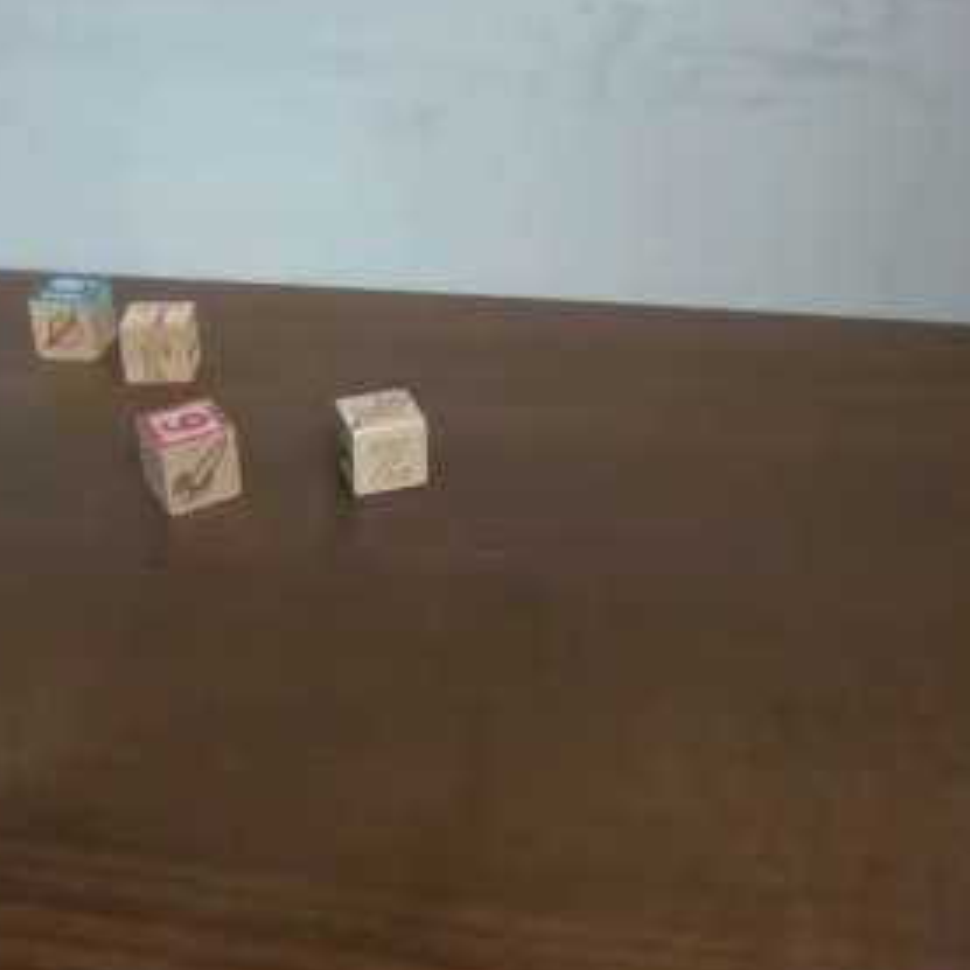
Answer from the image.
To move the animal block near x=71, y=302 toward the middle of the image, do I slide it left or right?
right

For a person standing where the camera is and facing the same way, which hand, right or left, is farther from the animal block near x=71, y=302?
right

